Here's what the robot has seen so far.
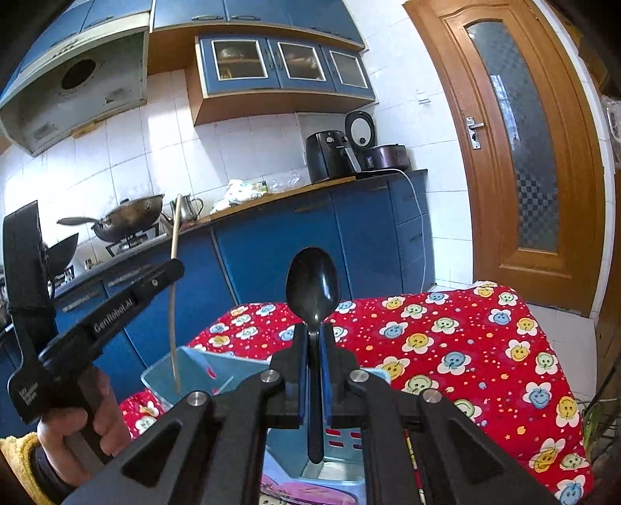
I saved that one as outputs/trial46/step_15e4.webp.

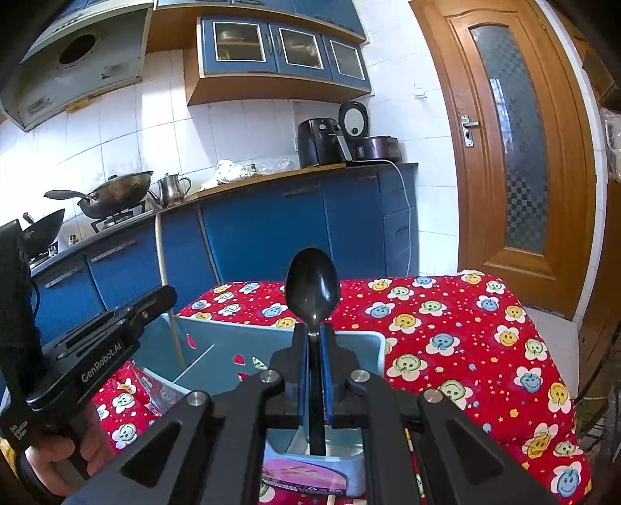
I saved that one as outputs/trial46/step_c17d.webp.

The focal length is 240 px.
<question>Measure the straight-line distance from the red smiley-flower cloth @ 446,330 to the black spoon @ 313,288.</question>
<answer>20.2 cm</answer>
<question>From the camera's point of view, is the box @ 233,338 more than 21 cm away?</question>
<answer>no</answer>
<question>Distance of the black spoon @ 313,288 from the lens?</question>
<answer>13.3 cm</answer>
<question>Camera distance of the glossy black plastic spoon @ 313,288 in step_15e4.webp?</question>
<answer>13.1 cm</answer>
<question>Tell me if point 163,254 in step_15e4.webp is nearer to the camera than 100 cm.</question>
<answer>yes</answer>
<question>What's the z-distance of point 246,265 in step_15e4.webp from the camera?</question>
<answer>73.9 cm</answer>
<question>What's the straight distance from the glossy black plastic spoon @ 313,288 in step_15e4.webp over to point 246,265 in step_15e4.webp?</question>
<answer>64.2 cm</answer>
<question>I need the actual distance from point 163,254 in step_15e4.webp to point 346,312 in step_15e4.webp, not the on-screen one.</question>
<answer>53.0 cm</answer>
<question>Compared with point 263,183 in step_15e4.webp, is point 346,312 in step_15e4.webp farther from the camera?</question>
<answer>no</answer>
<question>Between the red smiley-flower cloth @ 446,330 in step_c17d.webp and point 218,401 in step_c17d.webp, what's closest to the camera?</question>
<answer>point 218,401 in step_c17d.webp</answer>
